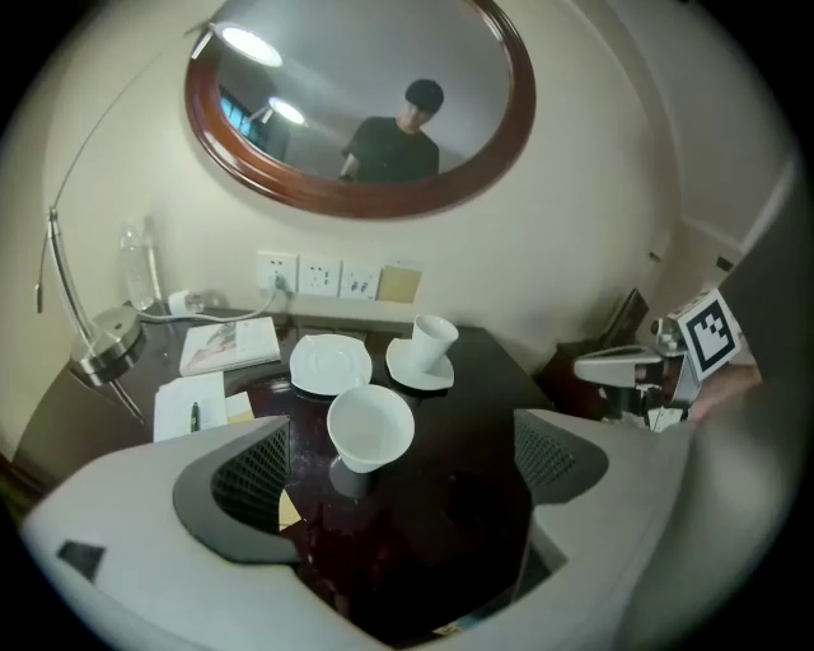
### the empty saucer at pixel column 332, row 361, width
Options: 67 millimetres | 298 millimetres | 629 millimetres | 142 millimetres
142 millimetres

### Which is the more distant of the task cup at pixel column 370, row 430 and the empty saucer at pixel column 332, row 361?
Options: the task cup | the empty saucer
the empty saucer

